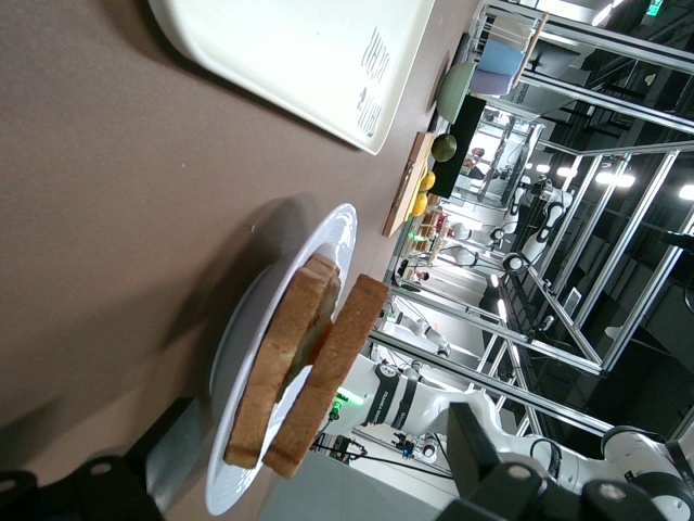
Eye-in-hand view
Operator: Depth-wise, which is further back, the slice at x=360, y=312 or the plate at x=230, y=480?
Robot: plate
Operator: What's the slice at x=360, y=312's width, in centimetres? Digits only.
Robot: 1.6
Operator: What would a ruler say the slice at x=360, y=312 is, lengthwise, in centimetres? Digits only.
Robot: 11.4
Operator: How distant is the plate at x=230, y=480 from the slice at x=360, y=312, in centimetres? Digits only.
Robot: 14.3
